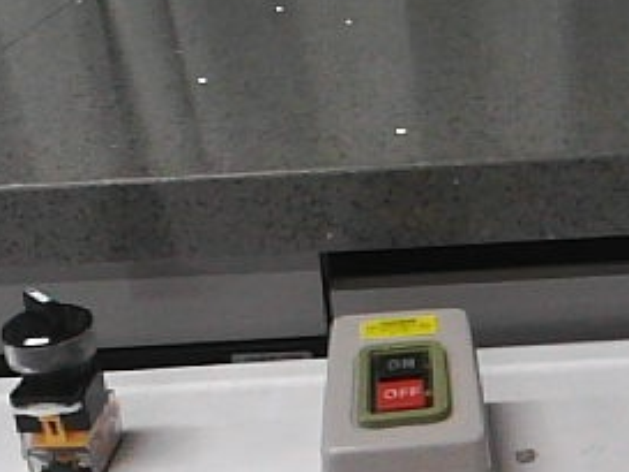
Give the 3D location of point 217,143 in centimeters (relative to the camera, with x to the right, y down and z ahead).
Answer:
(-4.5, -4.3, 54.0)

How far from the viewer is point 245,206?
1.639ft

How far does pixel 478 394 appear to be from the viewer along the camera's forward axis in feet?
1.292

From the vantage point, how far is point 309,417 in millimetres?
488

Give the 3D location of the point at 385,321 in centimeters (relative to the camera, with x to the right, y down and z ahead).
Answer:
(2.8, 3.4, 45.0)

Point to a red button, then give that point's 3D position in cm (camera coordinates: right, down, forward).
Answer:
[402, 394], at (3.1, 5.6, 39.5)

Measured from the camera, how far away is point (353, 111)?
57.0cm

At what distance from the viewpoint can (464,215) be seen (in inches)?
19.38

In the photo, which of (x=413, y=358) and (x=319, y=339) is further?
(x=319, y=339)

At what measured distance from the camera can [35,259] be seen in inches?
20.35

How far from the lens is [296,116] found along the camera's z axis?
0.569 m

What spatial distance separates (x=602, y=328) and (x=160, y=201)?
0.694 ft

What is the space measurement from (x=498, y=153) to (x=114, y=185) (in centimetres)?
16.6

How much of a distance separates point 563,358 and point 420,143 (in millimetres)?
118

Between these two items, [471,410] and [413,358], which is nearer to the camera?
[471,410]

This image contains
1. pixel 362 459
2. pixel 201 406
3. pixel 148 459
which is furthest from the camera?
pixel 201 406

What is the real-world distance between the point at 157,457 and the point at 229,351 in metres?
0.086

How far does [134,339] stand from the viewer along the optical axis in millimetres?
550
